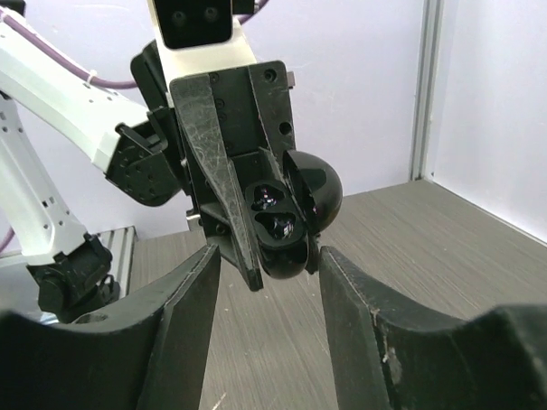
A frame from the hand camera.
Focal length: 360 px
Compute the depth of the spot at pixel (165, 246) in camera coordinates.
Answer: ~716 millimeters
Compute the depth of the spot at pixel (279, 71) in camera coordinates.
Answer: ~201 millimeters
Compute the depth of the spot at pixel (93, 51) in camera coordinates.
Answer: ~616 millimeters
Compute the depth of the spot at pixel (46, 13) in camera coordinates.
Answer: ~575 millimeters
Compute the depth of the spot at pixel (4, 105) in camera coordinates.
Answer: ~380 millimeters
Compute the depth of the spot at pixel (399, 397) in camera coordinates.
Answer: ~60 millimeters
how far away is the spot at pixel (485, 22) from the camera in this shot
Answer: ~678 millimeters
